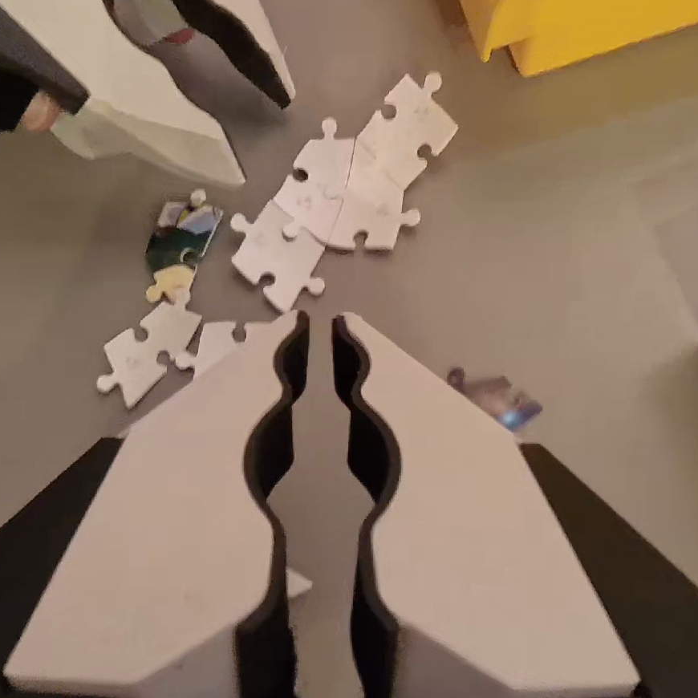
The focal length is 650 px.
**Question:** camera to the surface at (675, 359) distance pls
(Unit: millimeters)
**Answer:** 209 millimeters.

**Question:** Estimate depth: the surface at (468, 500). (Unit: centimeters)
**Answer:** 8.5 centimeters.

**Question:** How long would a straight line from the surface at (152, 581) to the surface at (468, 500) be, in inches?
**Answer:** 1.6 inches.

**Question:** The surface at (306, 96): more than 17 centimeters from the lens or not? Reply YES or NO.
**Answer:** YES.

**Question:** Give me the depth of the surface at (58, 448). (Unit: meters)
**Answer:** 0.223 meters.

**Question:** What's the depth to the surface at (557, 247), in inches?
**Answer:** 8.8 inches.

